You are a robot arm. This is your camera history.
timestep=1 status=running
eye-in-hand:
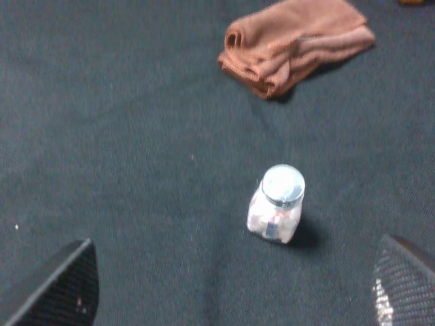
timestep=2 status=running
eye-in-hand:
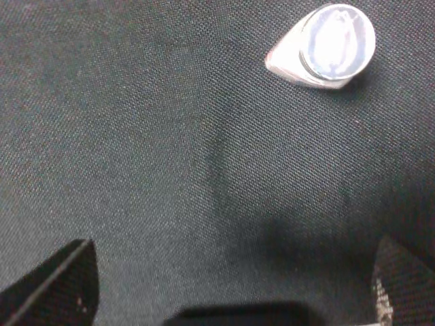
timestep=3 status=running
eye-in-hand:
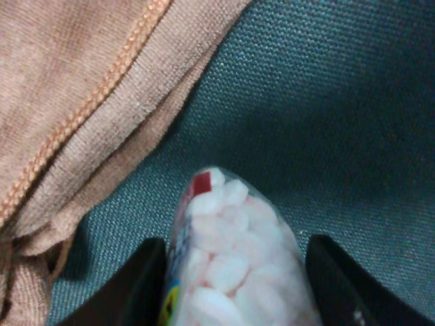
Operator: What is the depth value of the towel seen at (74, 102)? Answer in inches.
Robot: 4.8 inches.
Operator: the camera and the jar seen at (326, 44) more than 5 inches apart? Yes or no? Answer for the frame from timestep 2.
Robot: Yes.
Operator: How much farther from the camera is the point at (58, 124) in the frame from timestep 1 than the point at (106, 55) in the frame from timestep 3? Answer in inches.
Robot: 12.1 inches.
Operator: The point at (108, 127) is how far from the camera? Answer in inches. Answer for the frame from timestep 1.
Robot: 16.9 inches.
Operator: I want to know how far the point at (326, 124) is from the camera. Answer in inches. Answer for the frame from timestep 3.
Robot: 6.2 inches.
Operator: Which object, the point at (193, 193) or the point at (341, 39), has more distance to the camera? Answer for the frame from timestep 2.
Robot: The point at (193, 193).
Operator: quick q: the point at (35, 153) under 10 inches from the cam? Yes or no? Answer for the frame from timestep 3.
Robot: Yes.
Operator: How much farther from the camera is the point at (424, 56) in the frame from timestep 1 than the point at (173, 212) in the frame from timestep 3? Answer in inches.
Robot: 12.3 inches.
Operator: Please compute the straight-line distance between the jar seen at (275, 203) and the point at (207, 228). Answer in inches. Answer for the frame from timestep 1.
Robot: 3.6 inches.
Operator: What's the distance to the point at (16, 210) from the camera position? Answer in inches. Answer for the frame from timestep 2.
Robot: 10.8 inches.
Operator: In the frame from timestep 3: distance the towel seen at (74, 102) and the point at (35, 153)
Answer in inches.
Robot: 0.7 inches.
